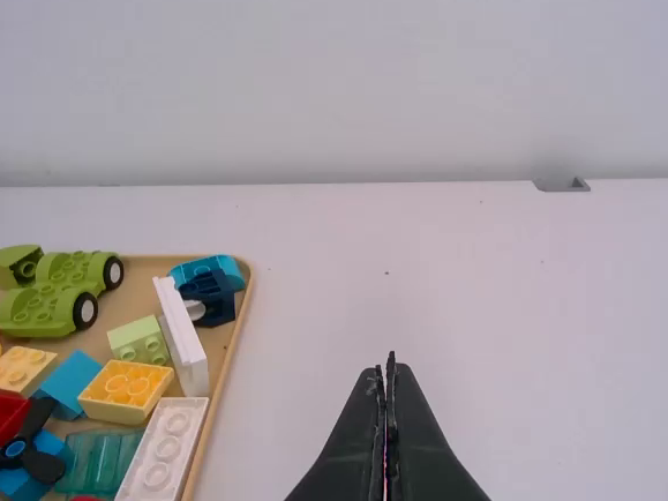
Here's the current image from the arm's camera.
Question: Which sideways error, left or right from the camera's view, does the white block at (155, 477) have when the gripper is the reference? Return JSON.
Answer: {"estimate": "left"}

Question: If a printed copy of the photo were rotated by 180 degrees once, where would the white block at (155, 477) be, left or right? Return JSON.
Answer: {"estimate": "right"}

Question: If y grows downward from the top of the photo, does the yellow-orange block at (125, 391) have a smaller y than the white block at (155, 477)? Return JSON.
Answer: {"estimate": "yes"}

